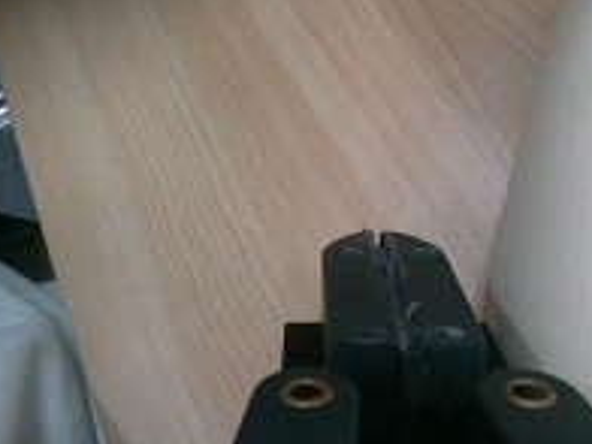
Looking through the camera, the surface at (255, 409) is about 7 centimeters away.
The direct distance between the surface at (499, 77) and the surface at (415, 176) works out to 3 centimeters.
Seen from the camera, the surface at (514, 28) lies at a depth of 17 centimeters.
In this photo, of the surface at (391, 270) and the surface at (86, 373), the more distant one is the surface at (86, 373).
